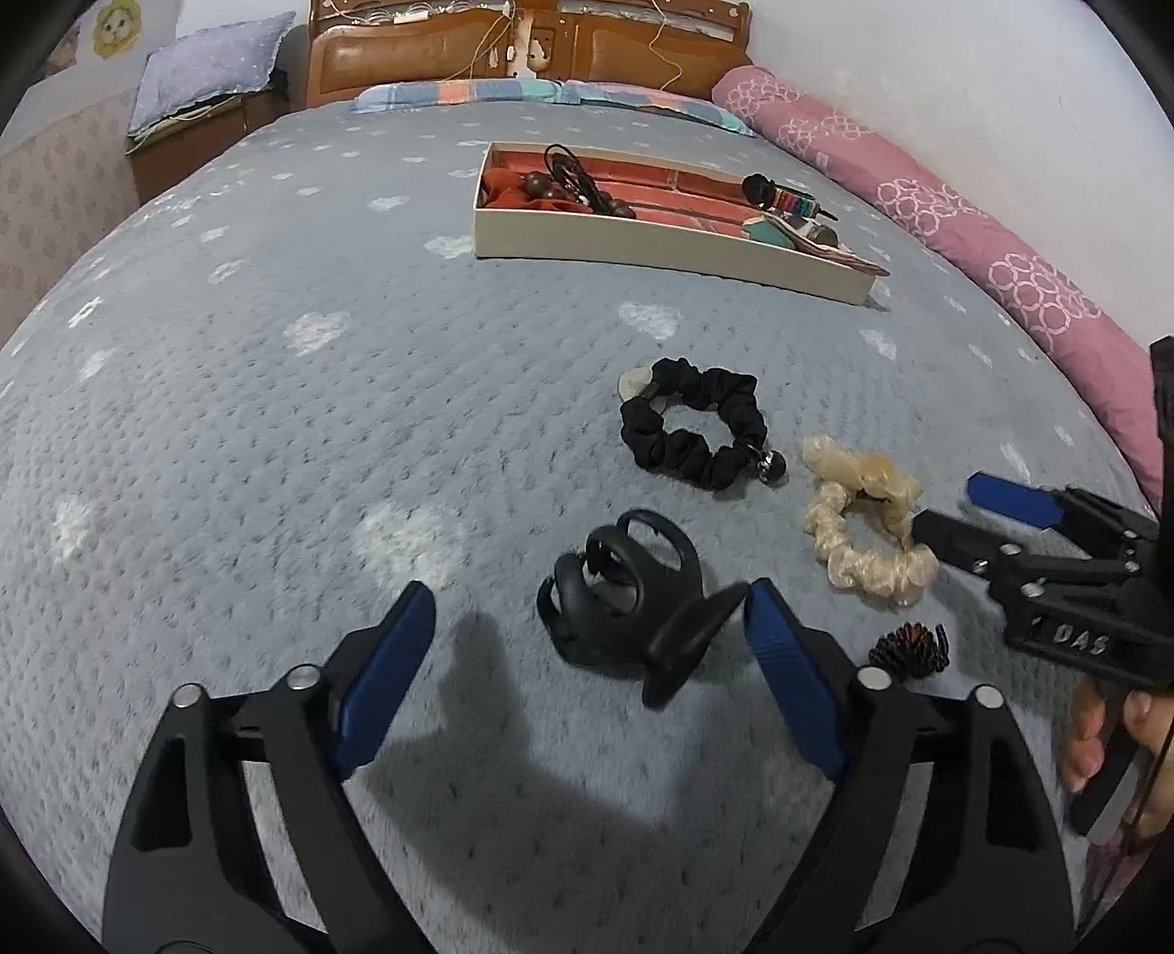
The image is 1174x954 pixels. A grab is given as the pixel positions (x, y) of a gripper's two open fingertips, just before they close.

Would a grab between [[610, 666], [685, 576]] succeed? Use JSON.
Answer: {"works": false, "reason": "too_narrow"}

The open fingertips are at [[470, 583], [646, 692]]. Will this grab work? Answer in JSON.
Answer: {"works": false, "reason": "finger_hits_object"}

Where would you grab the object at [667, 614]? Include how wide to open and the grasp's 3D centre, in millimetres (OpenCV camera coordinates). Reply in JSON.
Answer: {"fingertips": [[541, 547], [733, 665]], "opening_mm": 69, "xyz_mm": [15, 42, 130]}

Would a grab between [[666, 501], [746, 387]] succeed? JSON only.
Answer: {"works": true}

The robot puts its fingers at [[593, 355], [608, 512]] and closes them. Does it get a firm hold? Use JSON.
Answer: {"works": false, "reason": "slips"}

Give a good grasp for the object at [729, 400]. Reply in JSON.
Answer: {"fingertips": [[601, 440], [765, 412]]}

